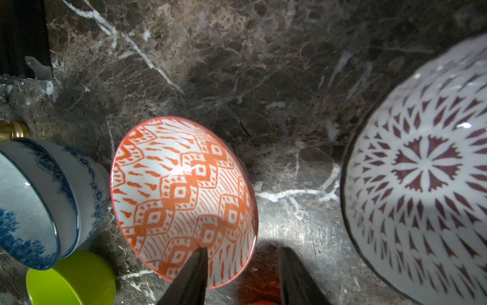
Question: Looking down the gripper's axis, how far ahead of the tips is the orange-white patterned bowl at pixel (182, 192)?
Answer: 5.9 cm or so.

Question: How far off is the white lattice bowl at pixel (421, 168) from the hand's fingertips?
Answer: That's about 12.3 cm.

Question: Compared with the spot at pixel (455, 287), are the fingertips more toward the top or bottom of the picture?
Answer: The fingertips are closer to the top edge than the spot at pixel (455, 287).

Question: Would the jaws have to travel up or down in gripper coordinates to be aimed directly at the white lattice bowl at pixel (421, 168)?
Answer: It's up in the gripper's frame.

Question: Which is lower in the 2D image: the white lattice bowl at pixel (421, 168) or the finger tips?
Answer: The finger tips are lower in the 2D image.

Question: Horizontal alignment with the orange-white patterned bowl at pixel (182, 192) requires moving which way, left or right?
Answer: left

